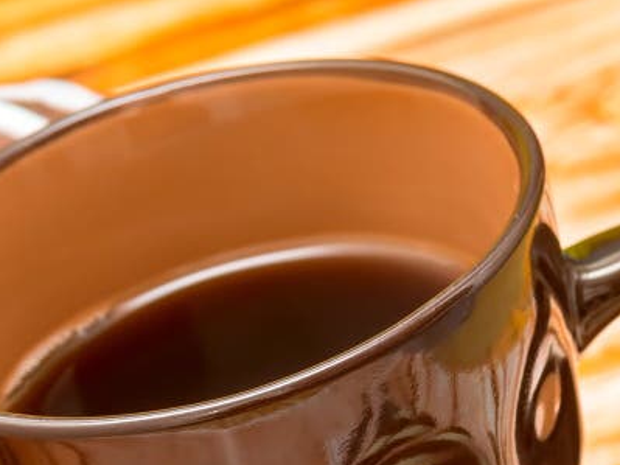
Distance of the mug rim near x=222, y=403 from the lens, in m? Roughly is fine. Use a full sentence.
The mug rim near x=222, y=403 is at a depth of 0.29 m.
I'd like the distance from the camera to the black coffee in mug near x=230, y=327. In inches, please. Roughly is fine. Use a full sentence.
From the lens, the black coffee in mug near x=230, y=327 is about 14 in away.
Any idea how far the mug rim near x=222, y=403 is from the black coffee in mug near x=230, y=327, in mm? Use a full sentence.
Taking depth into account, the mug rim near x=222, y=403 and the black coffee in mug near x=230, y=327 are 60 mm apart.
